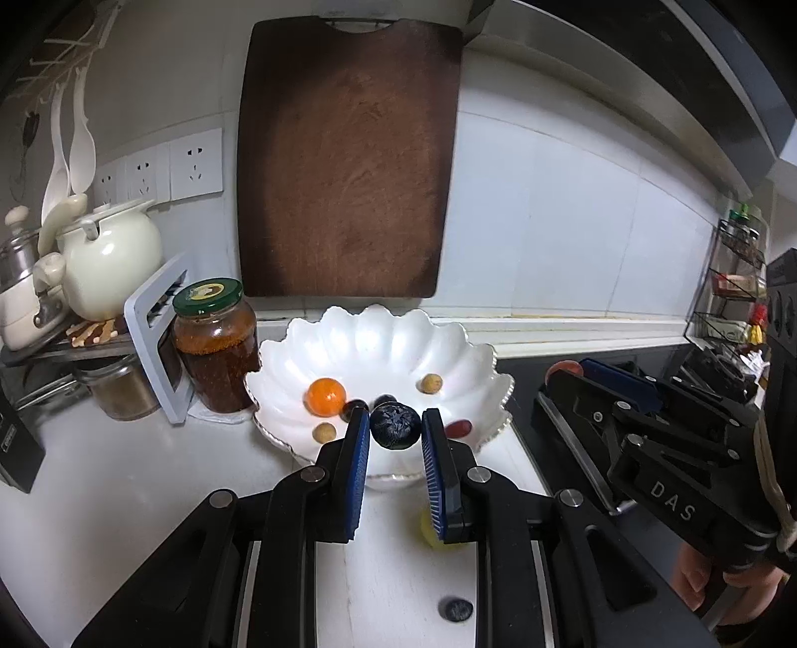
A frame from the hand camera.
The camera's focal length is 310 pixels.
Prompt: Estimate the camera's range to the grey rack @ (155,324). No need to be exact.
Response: 0.25 meters

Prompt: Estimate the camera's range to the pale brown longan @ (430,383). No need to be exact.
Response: 0.37 meters

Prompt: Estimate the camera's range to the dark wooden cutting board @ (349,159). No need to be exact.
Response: 0.31 meters

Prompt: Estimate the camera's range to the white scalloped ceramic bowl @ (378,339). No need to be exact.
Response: 0.44 meters

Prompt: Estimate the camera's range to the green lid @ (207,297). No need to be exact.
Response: 0.27 meters

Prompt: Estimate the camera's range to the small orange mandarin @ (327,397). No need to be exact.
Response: 0.32 meters

